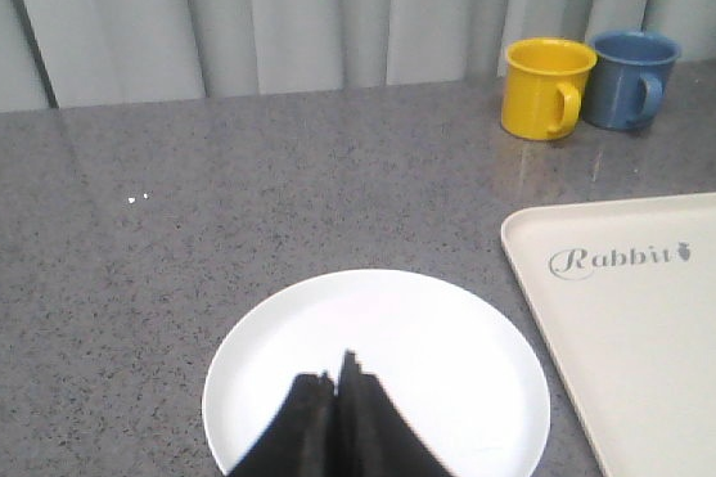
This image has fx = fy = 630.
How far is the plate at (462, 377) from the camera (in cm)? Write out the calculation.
Real span ≈ 18.5 cm
Edge pixels: (213, 358), (548, 404)
Apparent span = √((548 - 213)² + (404 - 358)²) = 338 px
Depth = focal length · real span / apparent span = 630 · 18.5 / 338 = 34.5 cm
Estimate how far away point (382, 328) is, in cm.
40.2
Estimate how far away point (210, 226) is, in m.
0.49
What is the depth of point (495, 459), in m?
0.33
